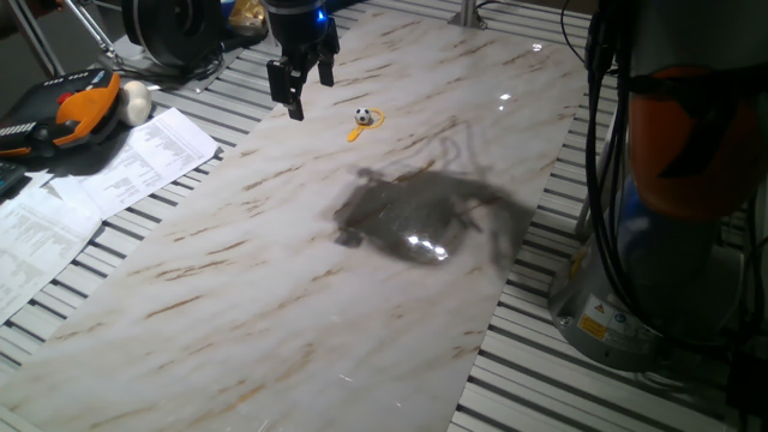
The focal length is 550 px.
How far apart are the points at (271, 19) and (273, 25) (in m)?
0.009
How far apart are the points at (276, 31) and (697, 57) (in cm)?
49.6
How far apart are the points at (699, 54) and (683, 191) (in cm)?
12.1
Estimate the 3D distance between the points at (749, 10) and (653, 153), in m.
0.133
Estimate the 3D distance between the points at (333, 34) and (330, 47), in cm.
2.9
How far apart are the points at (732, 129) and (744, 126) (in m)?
0.010
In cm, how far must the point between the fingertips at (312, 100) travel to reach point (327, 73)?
4.8
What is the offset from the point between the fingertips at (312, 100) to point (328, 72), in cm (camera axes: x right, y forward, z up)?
2.3, 0.6, 4.3
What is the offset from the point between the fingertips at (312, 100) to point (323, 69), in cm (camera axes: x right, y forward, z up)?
1.6, 0.5, 4.9
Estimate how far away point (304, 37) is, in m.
0.724
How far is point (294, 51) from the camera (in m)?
0.740
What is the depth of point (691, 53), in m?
0.466
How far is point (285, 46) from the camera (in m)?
0.736
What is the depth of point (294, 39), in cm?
72.4
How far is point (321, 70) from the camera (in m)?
0.850
